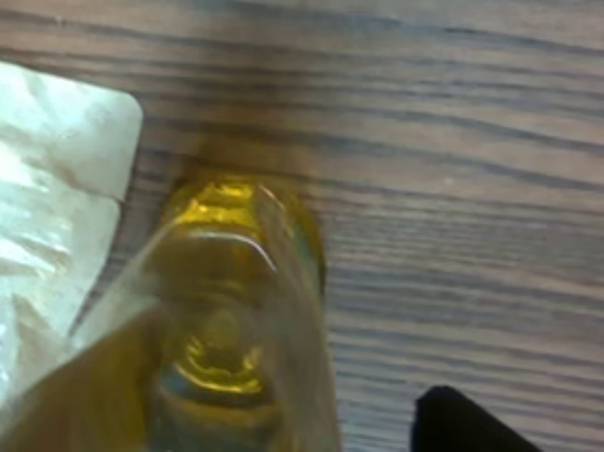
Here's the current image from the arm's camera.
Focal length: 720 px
Q: For this image, determine the depth of the spot at pixel column 306, row 262. (Unit: centimetres)
A: 19
Q: For this image, determine the depth of the spot at pixel column 600, row 106. (Unit: centimetres)
A: 18
Q: For this image, determine the depth of the spot at pixel column 539, row 275. (Unit: centimetres)
A: 19
Q: For this image, determine the depth of the spot at pixel column 170, row 3. (Unit: centimetres)
A: 17
Q: For this image, determine the depth of the spot at pixel column 170, row 130. (Unit: centimetres)
A: 18
